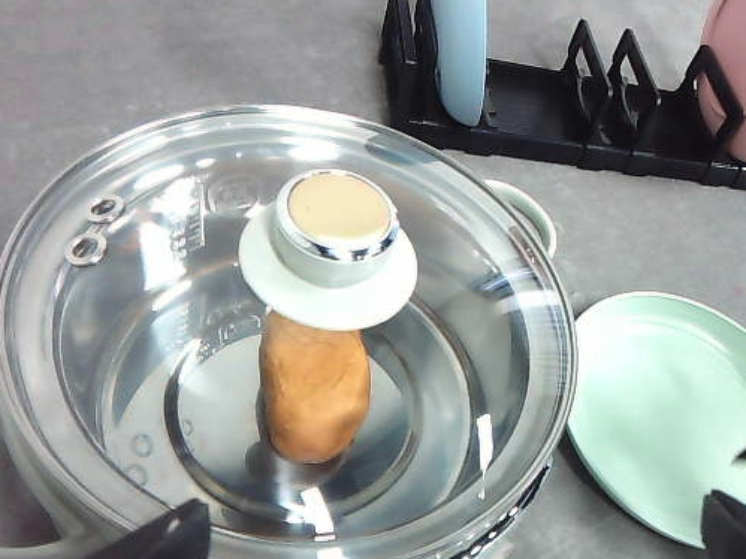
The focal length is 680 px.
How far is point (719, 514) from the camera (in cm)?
11.4
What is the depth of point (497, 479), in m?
0.288
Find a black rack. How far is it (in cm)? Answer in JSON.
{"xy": [597, 117], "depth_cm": 61.2}
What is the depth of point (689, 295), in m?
0.585
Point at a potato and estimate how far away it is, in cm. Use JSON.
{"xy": [316, 389], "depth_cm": 31.9}
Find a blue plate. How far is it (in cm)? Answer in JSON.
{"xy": [459, 51], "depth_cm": 49.0}
